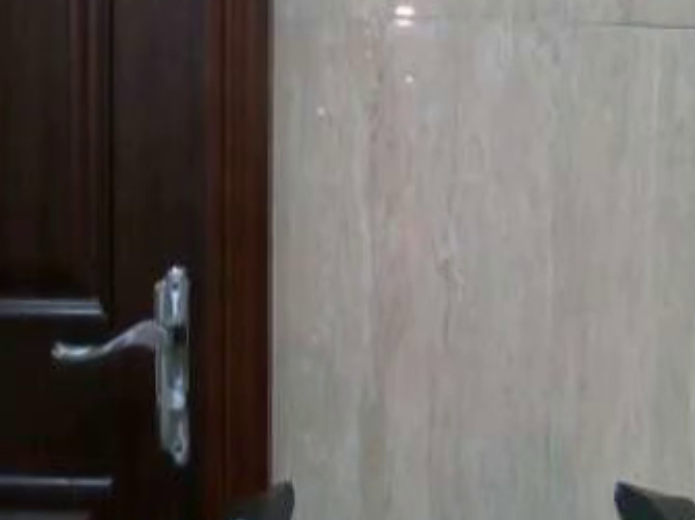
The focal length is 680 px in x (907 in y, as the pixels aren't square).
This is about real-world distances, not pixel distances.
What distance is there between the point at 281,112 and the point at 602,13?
0.28 metres

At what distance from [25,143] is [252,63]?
0.958 feet

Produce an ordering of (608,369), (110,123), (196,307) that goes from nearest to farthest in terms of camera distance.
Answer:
(608,369) < (196,307) < (110,123)

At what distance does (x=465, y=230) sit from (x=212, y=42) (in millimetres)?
247

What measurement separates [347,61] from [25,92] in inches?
14.14

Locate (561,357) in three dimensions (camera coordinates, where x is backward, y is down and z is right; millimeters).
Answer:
(-560, 63, 187)

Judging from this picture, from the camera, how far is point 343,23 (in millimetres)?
577

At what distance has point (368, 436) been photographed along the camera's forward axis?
1.928ft

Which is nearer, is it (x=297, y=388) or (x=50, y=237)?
(x=297, y=388)

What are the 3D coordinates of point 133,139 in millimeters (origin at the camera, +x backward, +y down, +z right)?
(-713, -92, -213)

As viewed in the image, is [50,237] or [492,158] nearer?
[492,158]

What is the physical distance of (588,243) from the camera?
0.55 metres

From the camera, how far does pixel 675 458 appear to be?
21.60 inches

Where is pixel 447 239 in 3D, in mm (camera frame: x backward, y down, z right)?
(-570, -14, 88)

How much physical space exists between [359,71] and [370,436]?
237 millimetres

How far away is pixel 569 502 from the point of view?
22.18 inches

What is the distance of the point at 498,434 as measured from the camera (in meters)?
0.57

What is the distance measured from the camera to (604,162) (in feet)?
1.80

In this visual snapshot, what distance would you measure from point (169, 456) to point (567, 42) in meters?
0.50

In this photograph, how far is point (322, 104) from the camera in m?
0.58

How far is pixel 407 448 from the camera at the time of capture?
583 mm

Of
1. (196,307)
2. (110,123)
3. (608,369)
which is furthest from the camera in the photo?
(110,123)

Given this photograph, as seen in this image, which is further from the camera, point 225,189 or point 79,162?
point 79,162
